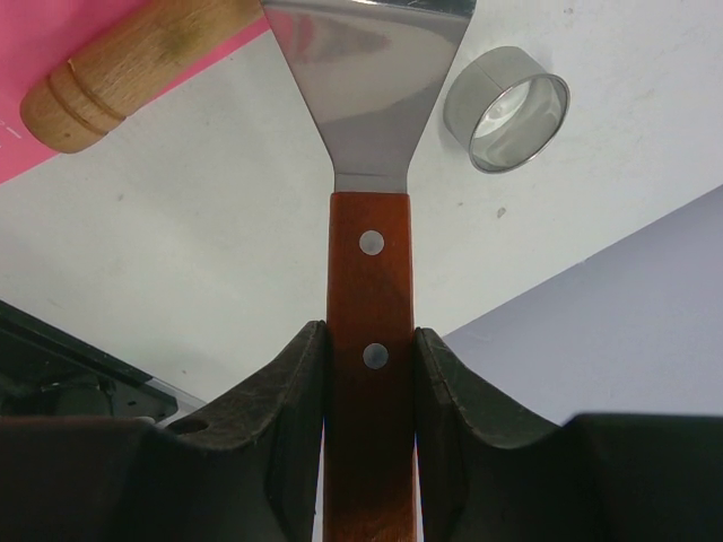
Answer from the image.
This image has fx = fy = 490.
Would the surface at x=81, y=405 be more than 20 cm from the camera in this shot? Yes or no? yes
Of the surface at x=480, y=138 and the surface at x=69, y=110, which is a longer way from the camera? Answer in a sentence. The farther one is the surface at x=480, y=138.
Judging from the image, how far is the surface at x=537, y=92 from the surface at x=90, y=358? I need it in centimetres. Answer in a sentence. That's roughly 35.1 cm.
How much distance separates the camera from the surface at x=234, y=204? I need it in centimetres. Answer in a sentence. It's 29.8 cm away.
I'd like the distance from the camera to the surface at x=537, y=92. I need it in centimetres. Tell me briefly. Estimated at 30.8 cm.
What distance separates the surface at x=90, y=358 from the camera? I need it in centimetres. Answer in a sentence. It's roughly 34.8 cm from the lens.
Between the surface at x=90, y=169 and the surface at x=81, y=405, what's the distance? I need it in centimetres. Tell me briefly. Somewhere around 17.1 cm.
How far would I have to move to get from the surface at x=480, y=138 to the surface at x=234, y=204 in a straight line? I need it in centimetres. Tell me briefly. About 16.5 cm apart.
